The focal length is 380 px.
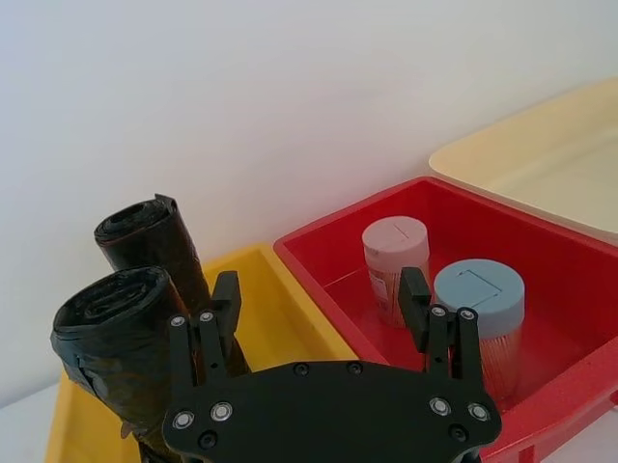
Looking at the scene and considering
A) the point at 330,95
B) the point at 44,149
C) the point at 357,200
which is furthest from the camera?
the point at 357,200

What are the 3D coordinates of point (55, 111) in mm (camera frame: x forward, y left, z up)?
(263, 177, 85)

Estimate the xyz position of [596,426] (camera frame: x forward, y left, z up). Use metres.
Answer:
(0.221, -0.169, -0.114)

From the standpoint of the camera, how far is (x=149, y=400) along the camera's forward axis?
0.547ft

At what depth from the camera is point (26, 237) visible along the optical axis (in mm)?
293

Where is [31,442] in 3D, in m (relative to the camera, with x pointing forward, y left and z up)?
(0.315, 0.231, -0.175)

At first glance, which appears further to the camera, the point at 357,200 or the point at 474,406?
the point at 357,200

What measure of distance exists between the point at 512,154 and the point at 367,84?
238 millimetres

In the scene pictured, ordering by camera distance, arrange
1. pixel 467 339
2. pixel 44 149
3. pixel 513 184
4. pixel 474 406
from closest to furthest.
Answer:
pixel 474 406
pixel 467 339
pixel 44 149
pixel 513 184

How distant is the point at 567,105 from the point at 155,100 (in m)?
0.51

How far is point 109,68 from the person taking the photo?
10.57 inches

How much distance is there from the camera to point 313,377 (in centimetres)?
11.3

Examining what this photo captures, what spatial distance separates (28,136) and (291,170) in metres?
0.21

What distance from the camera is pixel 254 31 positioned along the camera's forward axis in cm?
30.4

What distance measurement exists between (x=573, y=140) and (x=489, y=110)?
15.4 centimetres

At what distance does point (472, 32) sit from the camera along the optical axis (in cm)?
40.2

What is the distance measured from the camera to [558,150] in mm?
515

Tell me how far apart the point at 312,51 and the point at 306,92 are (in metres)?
0.03

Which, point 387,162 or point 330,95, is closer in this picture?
point 330,95

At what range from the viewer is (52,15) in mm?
244

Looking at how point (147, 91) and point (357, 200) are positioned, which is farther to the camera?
point (357, 200)

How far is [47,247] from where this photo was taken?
30.2 centimetres

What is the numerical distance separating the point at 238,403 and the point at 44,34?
0.27 m
